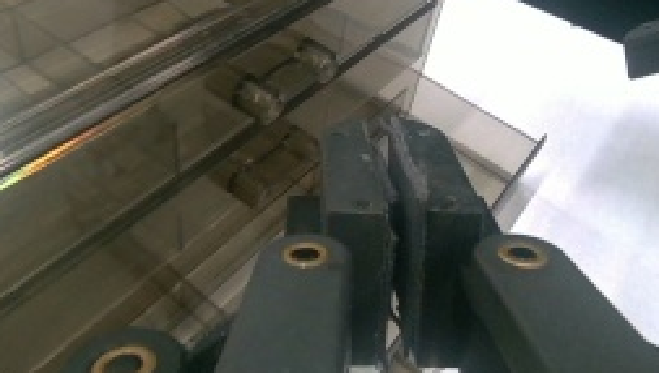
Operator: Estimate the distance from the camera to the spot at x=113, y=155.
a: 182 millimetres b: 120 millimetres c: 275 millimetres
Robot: b
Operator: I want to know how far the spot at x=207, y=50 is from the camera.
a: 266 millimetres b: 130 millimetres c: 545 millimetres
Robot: b
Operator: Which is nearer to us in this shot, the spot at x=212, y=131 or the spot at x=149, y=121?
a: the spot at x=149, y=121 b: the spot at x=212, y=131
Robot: a
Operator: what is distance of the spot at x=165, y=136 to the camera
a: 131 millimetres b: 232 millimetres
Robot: a
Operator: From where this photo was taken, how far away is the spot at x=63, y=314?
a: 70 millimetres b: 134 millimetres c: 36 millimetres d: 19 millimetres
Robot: b
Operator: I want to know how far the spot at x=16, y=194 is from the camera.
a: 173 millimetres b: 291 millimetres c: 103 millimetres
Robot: c
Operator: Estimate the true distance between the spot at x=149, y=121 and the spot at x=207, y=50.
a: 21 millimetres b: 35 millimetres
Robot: a
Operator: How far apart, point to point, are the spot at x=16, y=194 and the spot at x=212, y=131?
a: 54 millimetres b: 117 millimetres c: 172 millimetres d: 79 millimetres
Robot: a
